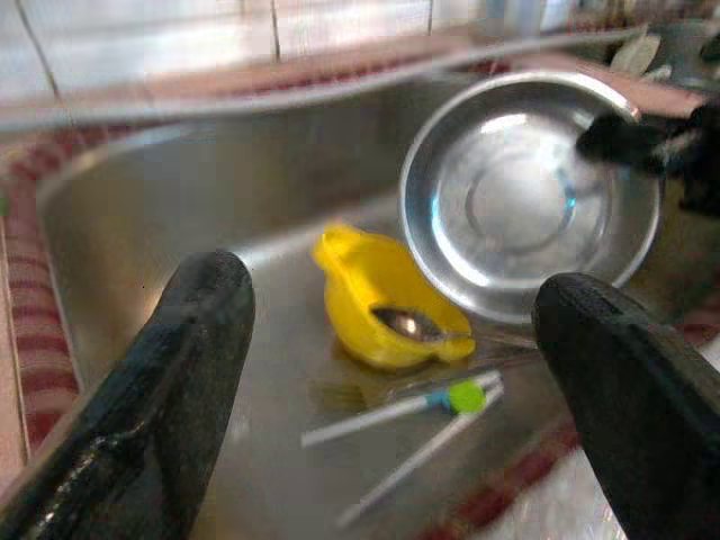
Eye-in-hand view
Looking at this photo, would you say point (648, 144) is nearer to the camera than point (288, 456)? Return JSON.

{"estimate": true}

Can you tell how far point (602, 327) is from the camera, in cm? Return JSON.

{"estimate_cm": 7.8}

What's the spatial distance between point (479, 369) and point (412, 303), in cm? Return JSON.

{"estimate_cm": 7.7}

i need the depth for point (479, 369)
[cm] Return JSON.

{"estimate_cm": 36.4}

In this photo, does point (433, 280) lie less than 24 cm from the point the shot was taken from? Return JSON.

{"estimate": false}

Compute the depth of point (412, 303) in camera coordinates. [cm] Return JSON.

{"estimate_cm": 38.4}

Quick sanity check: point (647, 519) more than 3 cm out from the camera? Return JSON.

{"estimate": true}

